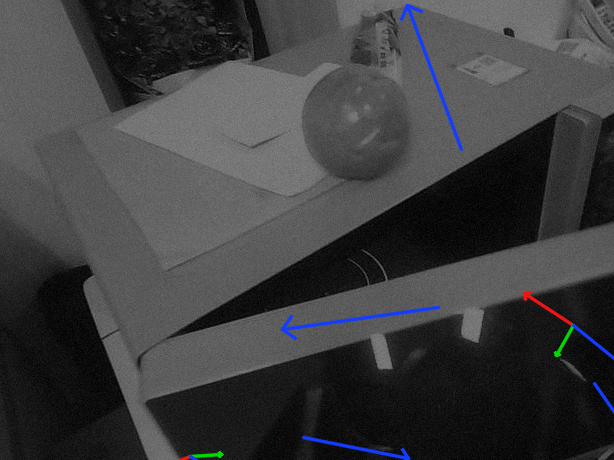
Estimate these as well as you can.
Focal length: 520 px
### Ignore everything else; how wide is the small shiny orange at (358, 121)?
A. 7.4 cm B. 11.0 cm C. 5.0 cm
A

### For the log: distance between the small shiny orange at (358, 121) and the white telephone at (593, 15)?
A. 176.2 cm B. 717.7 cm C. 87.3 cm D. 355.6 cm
C

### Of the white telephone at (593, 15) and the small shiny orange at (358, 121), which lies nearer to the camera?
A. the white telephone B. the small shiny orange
B

